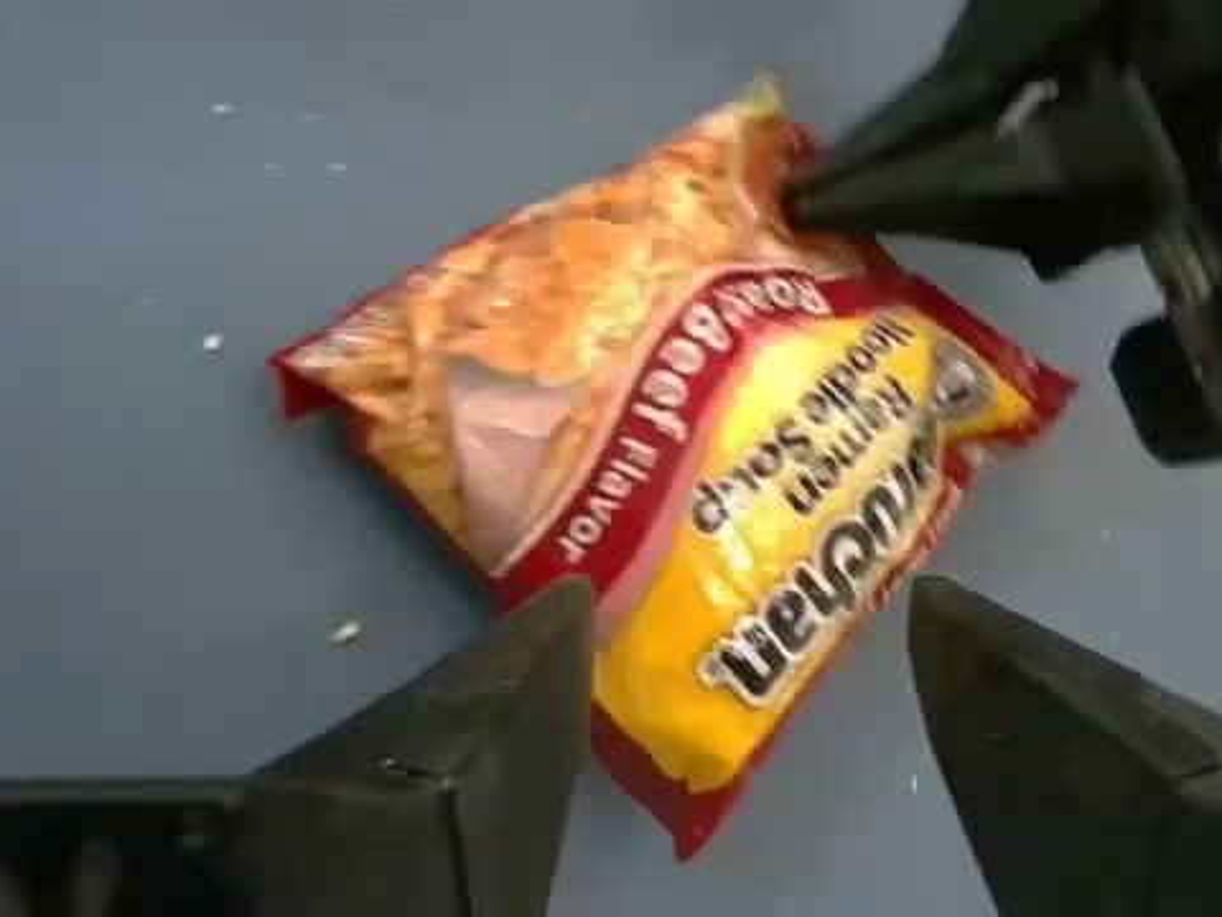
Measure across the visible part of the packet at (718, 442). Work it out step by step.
Actual size: about 10.5 cm
Edges: (515, 213), (869, 613)
Size in the image = sqrt((869 - 515)^2 + (613 - 213)^2) = 534 px
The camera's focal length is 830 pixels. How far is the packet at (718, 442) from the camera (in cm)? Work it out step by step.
Distance = focal length * actual size / size in the image = 830 * 10.5 / 534 = 16.3 cm
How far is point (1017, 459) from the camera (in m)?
0.258
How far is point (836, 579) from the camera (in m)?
0.156
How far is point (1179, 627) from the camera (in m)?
0.280
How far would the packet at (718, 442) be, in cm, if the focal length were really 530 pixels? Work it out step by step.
Distance = focal length * actual size / size in the image = 530 * 10.5 / 534 = 10.4 cm
